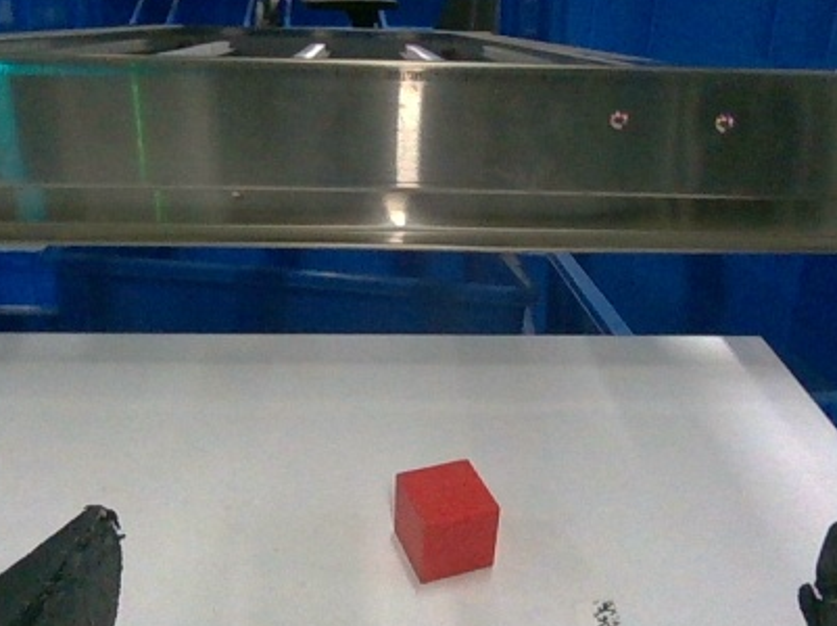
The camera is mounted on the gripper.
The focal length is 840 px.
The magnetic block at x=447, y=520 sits 35.2 cm from the camera.
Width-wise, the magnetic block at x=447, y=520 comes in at 5.1 cm.
